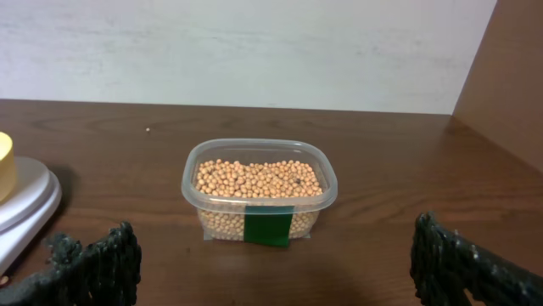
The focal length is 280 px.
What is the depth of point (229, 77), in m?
0.58
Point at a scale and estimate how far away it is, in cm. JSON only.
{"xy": [29, 205], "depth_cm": 27.3}
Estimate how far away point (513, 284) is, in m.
0.06
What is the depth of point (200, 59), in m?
0.55
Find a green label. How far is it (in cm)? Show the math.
Pixel: (268, 225)
Opposite edges: (244, 226), (289, 226)
Size in the image = 289 - 244 = 45 px
Actual size ≈ 4.4 cm
Depth = focal length × actual size / size in the image = 280 × 4.4 / 45 = 27.4 cm
